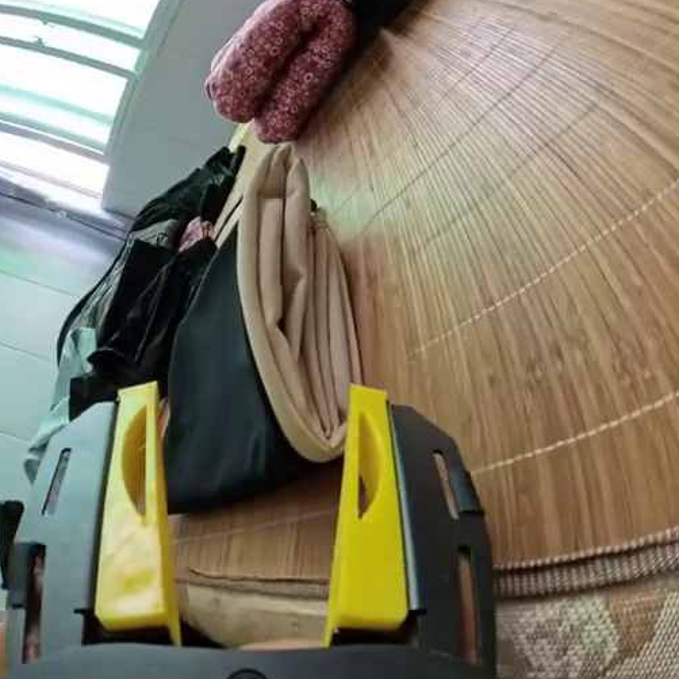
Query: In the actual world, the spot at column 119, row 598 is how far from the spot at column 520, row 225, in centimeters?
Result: ~19.6 centimeters
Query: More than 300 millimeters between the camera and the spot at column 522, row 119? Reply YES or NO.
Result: NO
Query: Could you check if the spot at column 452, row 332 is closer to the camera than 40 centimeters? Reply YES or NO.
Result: YES
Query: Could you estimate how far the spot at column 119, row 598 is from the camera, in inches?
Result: ~1.9 inches
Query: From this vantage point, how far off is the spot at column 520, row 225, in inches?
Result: ~6.5 inches
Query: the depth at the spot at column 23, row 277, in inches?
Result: ~75.9 inches
